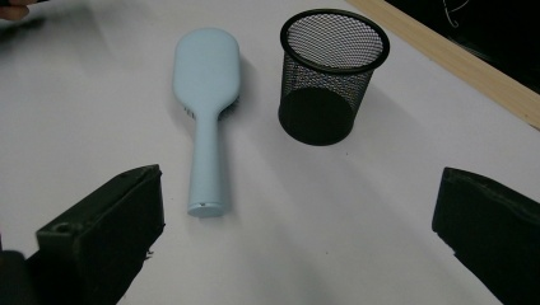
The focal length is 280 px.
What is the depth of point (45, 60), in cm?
35.3
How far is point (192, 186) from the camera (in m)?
0.23
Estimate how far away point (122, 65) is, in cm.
35.1
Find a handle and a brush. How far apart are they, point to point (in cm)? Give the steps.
Handle: at (205, 206), depth ≈ 21.6 cm
Brush: at (206, 54), depth ≈ 29.8 cm
Offset in the image plane ≈ 15.0 cm
Depth offset = 29.8 − 21.6 = 8.2 cm
Straight-line distance = √(offset in the image plane² + depth offset²) = √(15.0² + 8.2²) = 17.1 cm
